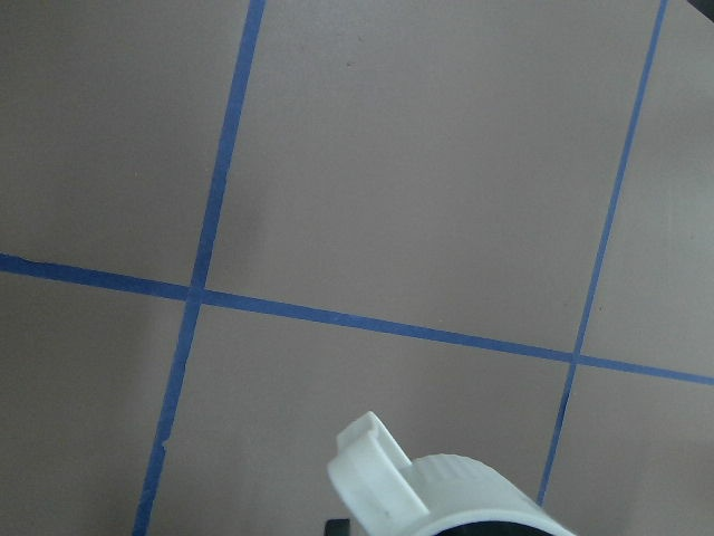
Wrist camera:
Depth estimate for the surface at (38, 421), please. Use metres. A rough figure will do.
0.31 m or so.
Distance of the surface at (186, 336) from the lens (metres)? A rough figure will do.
Close to 0.35 m.
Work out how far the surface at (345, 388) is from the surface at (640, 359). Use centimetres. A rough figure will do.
roughly 38 cm
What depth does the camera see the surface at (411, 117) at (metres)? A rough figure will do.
Close to 0.41 m.
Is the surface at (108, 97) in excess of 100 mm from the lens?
Yes.
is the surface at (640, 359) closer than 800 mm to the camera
Yes.
